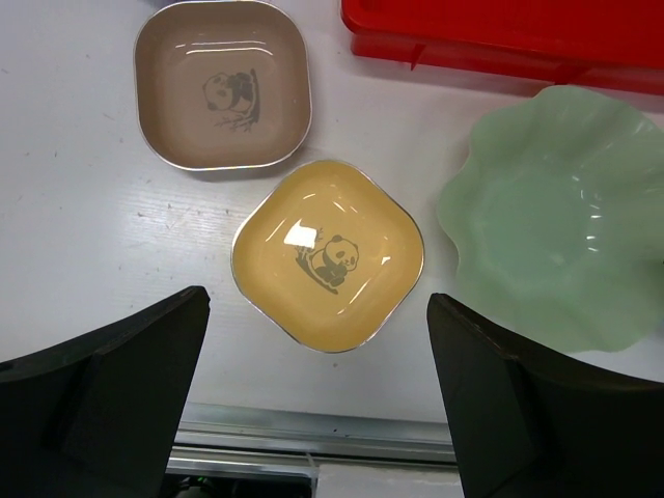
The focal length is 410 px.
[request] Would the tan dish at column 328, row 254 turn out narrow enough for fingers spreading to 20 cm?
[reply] Yes.
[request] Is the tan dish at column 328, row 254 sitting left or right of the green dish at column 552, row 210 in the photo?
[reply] Left.
